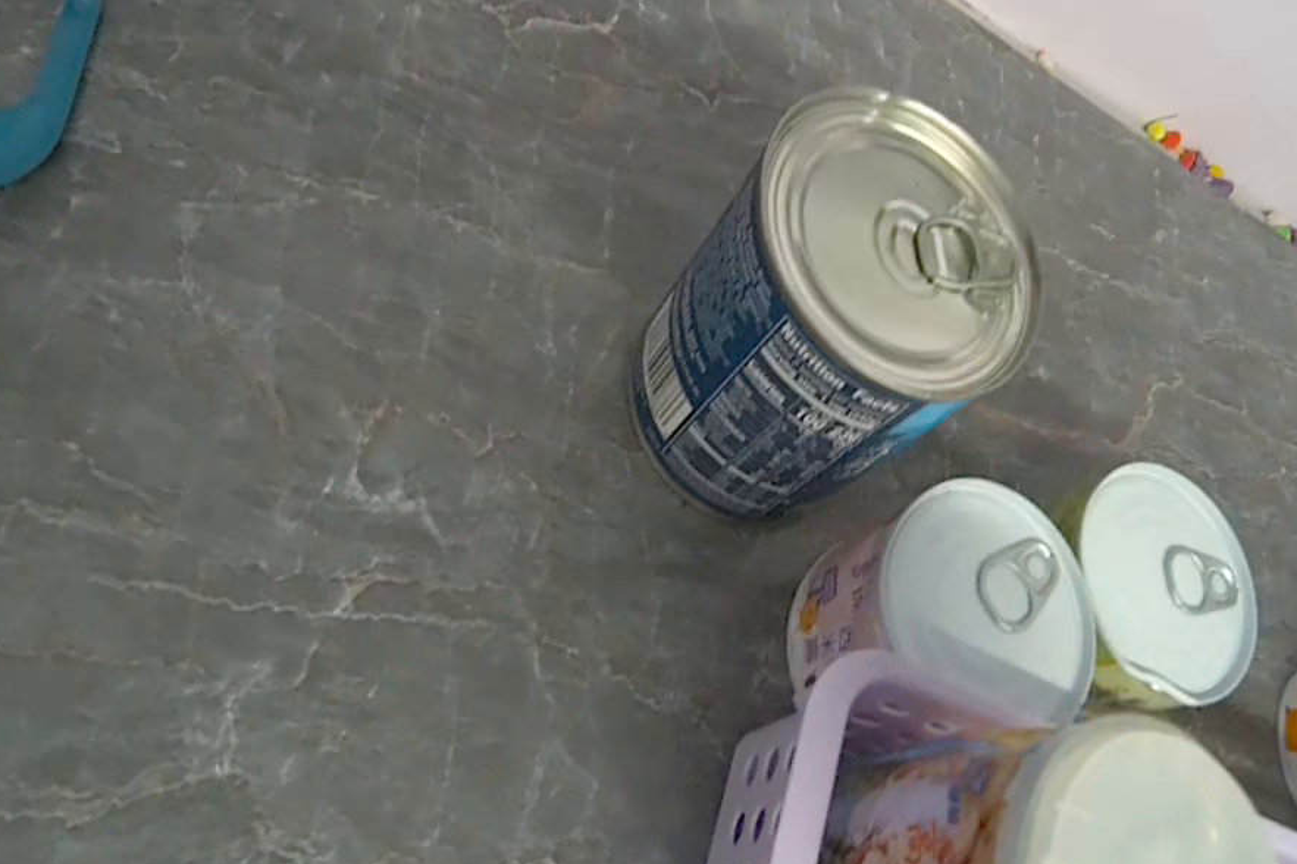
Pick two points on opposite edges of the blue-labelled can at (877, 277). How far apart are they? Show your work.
True size ≈ 12.8 cm
Endpoints: (723, 512), (969, 137)
Apparent size = √((969 − 723)² + (512 − 137)²) = 448 px
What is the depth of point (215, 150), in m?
0.296
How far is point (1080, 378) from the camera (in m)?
0.429
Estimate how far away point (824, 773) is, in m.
0.226
